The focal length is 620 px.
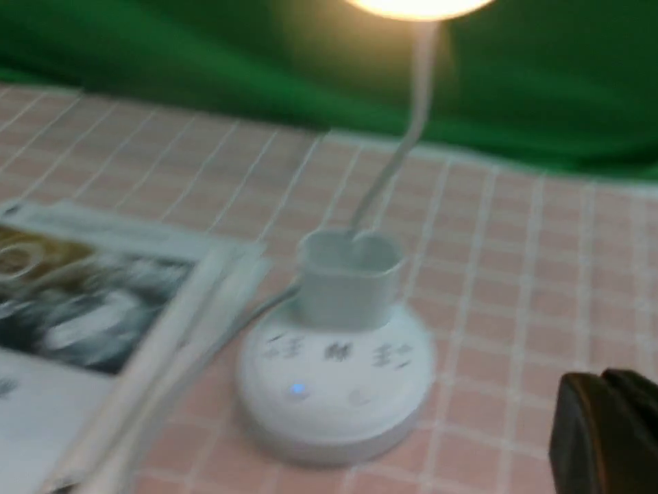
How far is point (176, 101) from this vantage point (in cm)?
71.5

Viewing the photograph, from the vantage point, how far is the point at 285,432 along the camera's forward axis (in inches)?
15.44

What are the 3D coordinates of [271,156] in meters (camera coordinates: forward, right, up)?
(0.644, -0.058, 0.092)

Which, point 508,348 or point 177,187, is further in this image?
point 177,187

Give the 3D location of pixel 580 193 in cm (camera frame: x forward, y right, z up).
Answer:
(60.0, 24.8, 5.3)

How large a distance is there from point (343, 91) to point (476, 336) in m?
0.317

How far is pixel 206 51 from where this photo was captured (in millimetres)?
675

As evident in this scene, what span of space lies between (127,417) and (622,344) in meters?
0.365

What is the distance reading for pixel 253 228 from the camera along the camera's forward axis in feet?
1.859

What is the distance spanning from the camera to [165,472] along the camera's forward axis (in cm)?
39.9

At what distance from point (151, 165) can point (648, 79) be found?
481mm

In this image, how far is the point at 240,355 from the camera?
1.429 feet

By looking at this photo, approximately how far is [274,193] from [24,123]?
29.4 cm

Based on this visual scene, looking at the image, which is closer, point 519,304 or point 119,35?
point 519,304

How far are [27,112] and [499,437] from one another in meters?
0.594

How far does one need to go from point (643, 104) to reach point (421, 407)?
0.375 metres

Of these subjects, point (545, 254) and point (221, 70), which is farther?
point (221, 70)

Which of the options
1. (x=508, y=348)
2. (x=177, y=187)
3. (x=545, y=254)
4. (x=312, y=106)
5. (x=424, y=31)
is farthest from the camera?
(x=312, y=106)

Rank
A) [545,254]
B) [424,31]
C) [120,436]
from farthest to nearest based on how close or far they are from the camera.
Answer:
[545,254] > [120,436] > [424,31]

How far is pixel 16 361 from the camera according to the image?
0.418 meters

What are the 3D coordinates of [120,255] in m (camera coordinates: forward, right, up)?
(0.490, -0.158, -0.007)

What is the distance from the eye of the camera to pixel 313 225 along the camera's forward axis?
1.871ft

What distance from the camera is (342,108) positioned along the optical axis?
66.9 centimetres
